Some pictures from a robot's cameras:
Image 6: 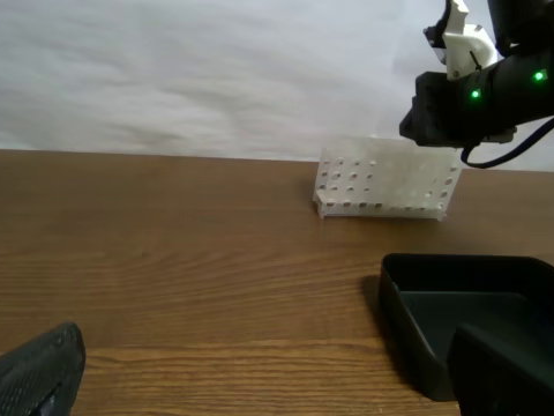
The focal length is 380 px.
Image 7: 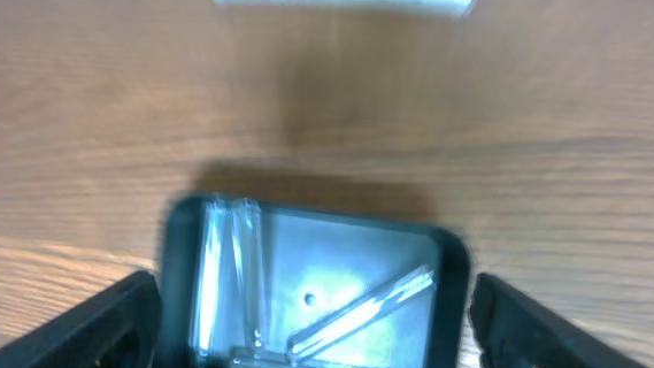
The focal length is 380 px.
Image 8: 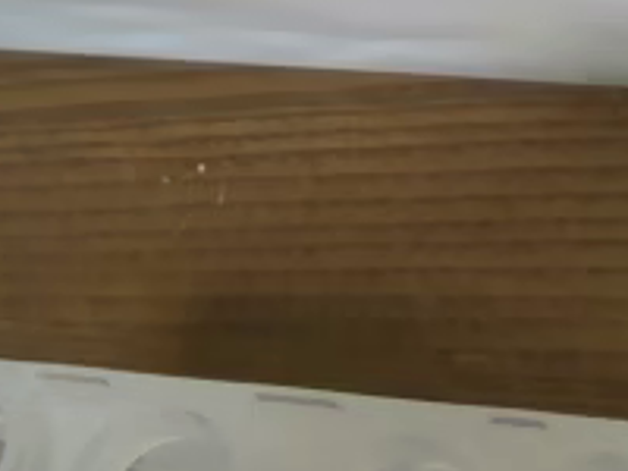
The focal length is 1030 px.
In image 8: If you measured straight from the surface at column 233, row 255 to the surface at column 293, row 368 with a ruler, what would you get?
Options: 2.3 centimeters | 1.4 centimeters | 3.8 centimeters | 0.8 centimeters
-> 3.8 centimeters
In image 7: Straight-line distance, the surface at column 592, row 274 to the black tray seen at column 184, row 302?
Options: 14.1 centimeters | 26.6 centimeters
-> 26.6 centimeters
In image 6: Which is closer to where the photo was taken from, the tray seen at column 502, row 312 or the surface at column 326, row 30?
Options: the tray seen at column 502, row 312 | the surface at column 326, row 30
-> the tray seen at column 502, row 312
